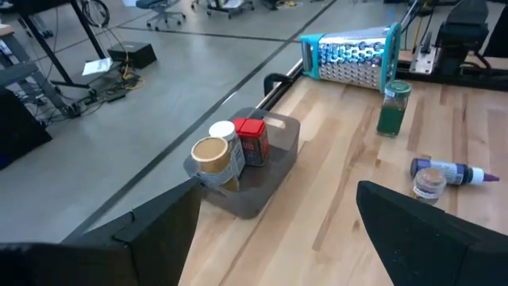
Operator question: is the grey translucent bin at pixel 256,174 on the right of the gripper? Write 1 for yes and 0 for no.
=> 0
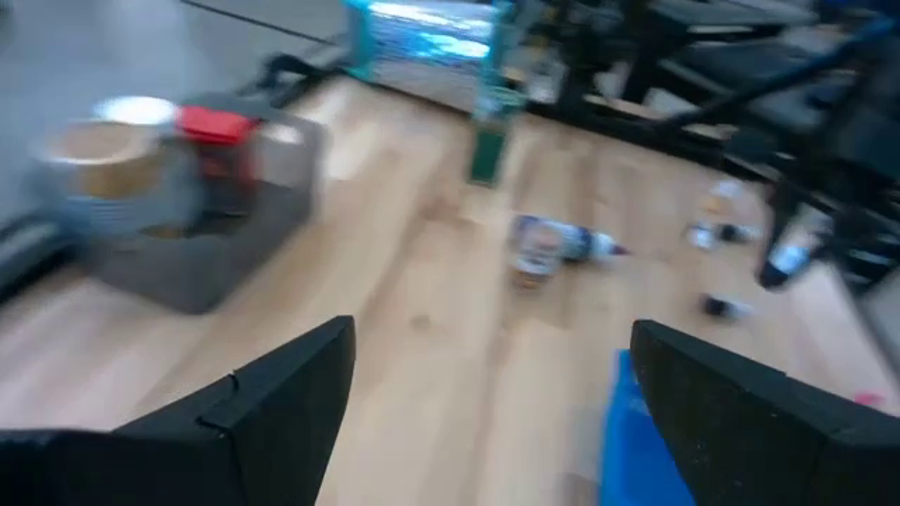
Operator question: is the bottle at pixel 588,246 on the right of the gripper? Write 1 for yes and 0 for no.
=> 1
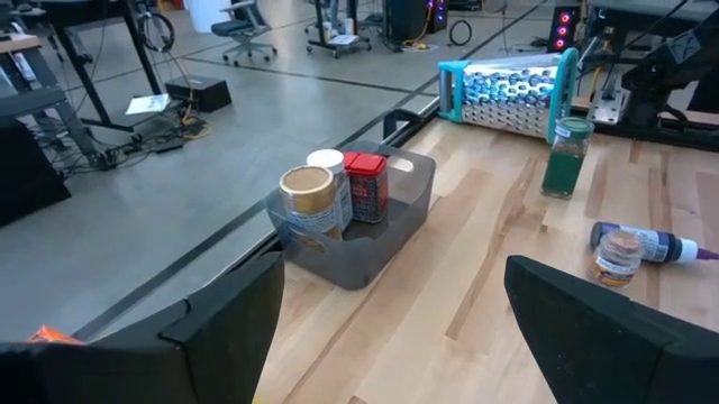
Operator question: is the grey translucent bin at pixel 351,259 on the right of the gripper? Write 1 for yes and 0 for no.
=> 0
